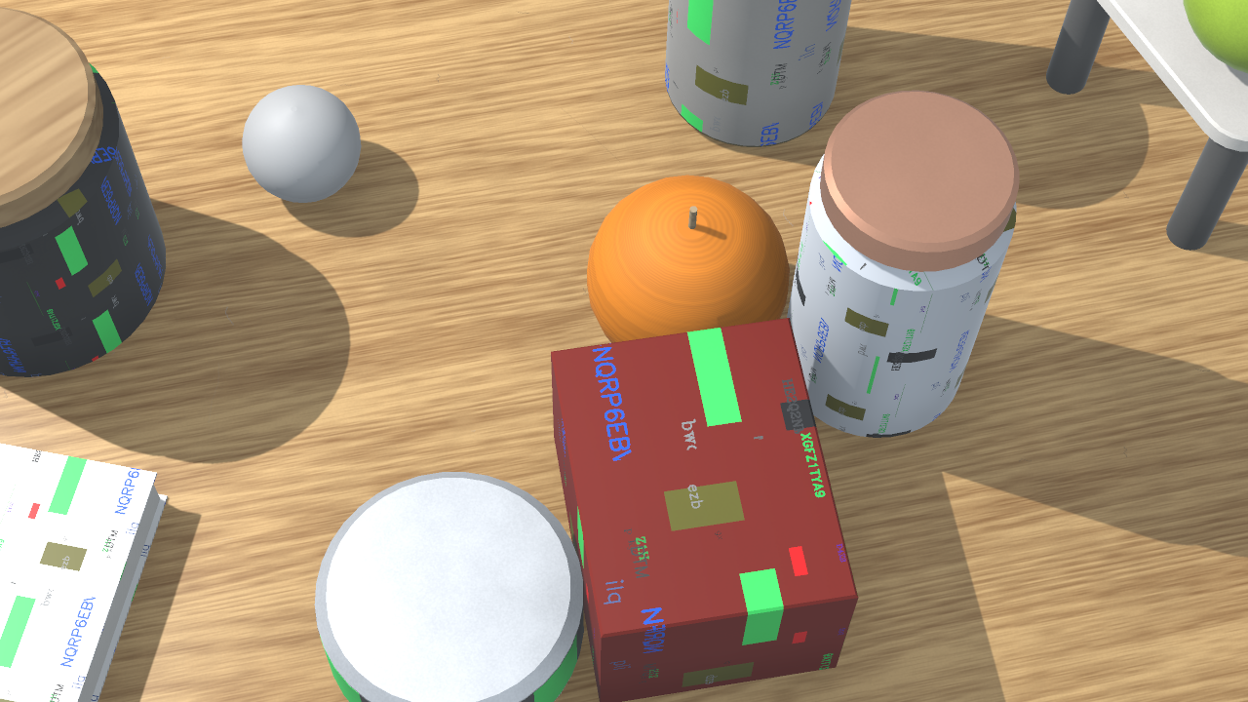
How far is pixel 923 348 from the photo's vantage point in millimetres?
617

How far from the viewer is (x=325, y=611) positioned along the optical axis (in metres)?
0.606

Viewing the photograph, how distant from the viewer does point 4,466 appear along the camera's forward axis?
64.5cm

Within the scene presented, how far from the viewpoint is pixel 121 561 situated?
63.0cm

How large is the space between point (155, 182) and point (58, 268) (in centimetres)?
10.3

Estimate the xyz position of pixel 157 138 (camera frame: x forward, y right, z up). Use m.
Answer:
(0.734, -0.177, 0.080)

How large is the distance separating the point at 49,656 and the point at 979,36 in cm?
41.9

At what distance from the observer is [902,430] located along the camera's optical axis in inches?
26.30

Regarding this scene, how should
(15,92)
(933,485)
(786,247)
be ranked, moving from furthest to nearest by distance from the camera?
(786,247)
(933,485)
(15,92)

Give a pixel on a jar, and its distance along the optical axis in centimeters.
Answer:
(900,258), 57.5 centimeters

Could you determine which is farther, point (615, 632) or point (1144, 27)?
point (1144, 27)

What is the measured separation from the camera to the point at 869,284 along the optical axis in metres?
0.588

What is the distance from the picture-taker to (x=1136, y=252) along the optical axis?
71.6 cm

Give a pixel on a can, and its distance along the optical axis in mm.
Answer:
(450, 595), 609 mm

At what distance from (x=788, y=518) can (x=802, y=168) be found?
18.5 centimetres

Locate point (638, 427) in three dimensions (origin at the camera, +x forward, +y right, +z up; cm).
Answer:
(60.8, 0.4, -2.4)

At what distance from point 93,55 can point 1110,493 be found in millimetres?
417

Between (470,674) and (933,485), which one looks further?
(933,485)

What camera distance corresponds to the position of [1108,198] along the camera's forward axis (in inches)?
28.65
